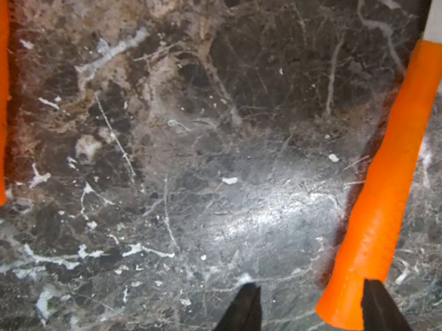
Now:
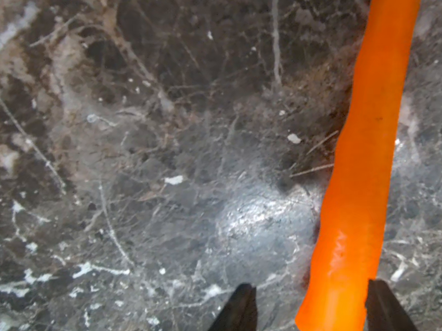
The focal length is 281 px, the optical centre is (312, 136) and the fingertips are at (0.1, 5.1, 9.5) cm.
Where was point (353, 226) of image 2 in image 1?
[376, 233]
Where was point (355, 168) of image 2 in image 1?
[382, 188]
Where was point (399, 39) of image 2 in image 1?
[426, 96]
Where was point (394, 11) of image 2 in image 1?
[425, 75]
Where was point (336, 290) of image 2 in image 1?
[356, 284]
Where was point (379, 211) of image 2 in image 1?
[396, 224]
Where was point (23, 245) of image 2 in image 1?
[85, 222]
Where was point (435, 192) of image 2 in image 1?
[439, 213]
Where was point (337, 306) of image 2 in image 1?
[355, 298]
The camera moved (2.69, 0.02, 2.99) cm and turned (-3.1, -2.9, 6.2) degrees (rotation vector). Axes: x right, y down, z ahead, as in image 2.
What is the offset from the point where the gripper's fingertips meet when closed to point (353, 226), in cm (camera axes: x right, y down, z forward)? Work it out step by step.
Match in image 1: (376, 233)
Lens distortion: small
Without the rotation = (376, 233) rotated by (3.1, 2.9, -6.2) degrees = (399, 209)
Shift in x = 399 - 353 = 46 px
Pixels from centre = 399 - 312 = 87 px
Depth = (focal length * move right - pixels from centre * move ahead) / shift = (281 * 2.69 - 87 * 2.99) / 46 = (755.89 - 260.13) / 46 = 495.76 / 46 = 10.8 cm
Right of the camera ≈ 1.6 cm
Down from the camera ≈ 3.3 cm
From the fingertips = (right, down, depth) - fingertips = (1.6, 3.3, 10.8) - (0.1, 5.1, 9.5) = (1.5, -1.8, 1.3) cm
Between the fingers? no
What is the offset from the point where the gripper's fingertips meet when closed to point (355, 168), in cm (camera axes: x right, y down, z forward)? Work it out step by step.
Match in image 1: (382, 188)
Lens distortion: small
Without the rotation = (382, 188) rotated by (3.1, 2.9, -6.2) degrees = (401, 164)
Shift in x = 401 - 355 = 46 px
Pixels from centre = 401 - 312 = 89 px
Depth = (focal length * move right - pixels from centre * move ahead) / shift = (281 * 2.69 - 89 * 2.99) / 46 = (755.89 - 266.11) / 46 = 489.78 / 46 = 10.6 cm
Right of the camera = (x - centre x) * depth / focal length = (355 - 312) * 10.6 / 281 = 1.6 cm
Down from the camera = (y - centre y) * depth / focal length = (168 - 136) * 10.6 / 281 = 1.2 cm
From the fingertips = (right, down, depth) - fingertips = (1.6, 1.2, 10.6) - (0.1, 5.1, 9.5) = (1.5, -3.9, 1.1) cm
Between the fingers? no
